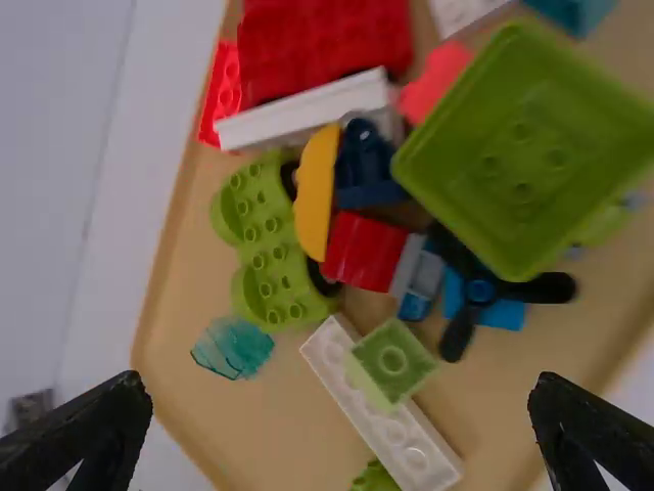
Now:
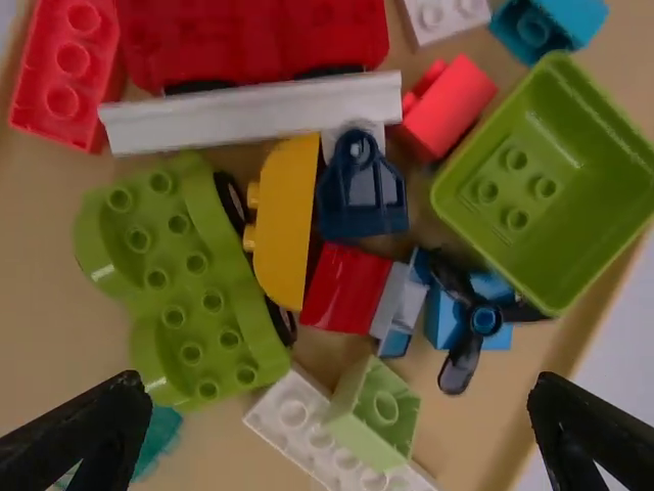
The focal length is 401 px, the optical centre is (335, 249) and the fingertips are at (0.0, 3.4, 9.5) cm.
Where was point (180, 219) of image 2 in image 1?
[262, 193]
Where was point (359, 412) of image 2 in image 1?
[358, 354]
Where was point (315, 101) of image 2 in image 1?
[329, 99]
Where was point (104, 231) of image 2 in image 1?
[223, 201]
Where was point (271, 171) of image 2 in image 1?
[306, 156]
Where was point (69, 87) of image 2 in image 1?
[223, 114]
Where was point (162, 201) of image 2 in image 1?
[255, 181]
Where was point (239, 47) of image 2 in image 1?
[299, 67]
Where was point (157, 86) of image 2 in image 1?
[251, 103]
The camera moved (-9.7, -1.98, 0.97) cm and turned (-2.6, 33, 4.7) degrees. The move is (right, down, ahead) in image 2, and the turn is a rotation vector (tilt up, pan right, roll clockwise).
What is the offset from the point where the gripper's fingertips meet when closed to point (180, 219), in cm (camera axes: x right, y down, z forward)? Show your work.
Match in image 1: (262, 193)
Lens distortion: small
With the camera's turn undone = (262, 193) rotated by (2.6, -33, -4.7) degrees = (-53, 171)
Parallax in x = -53 - 180 = -233 px
Pixels from centre = -53 - 335 = -388 px
Depth = (focal length * move right - pixels from centre * move ahead) / parallax = (401 * (-9.7) - (-388) * 0.97) / (-233) = (-3889.7 - (-376.36)) / (-233) = -3513.34 / (-233) = 15.1 cm
Right of the camera = (x - centre x) * depth / focal length = (180 - 335) * 15.1 / 401 = -5.8 cm
Down from the camera = (y - centre y) * depth / focal length = (219 - 249) * 15.1 / 401 = -1.1 cm
Offset = (right, down, depth) - fingertips = (-5.8, -1.1, 15.1) - (0.0, 3.4, 9.5) = (-5.8, -4.5, 5.6) cm
Is that point where the fingertips would close? no
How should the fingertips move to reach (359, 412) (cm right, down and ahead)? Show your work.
Match in image 1: (358, 354)
Lens distortion: small
With the camera's turn undone = (358, 354) rotated by (2.6, -33, -4.7) degrees = (117, 356)
Parallax in x = 117 - 359 = -242 px
Pixels from centre = 117 - 335 = -218 px
Depth = (focal length * move right - pixels from centre * move ahead) / parallax = (401 * (-9.7) - (-218) * 0.97) / (-242) = (-3889.7 - (-211.46)) / (-242) = -3678.24 / (-242) = 15.2 cm
Right of the camera = (x - centre x) * depth / focal length = (359 - 335) * 15.2 / 401 = 0.9 cm
Down from the camera = (y - centre y) * depth / focal length = (412 - 249) * 15.2 / 401 = 6.2 cm
Offset = (right, down, depth) - fingertips = (0.9, 6.2, 15.2) - (0.0, 3.4, 9.5) = (0.9, 2.8, 5.7) cm
Is that point where the fingertips would close? no
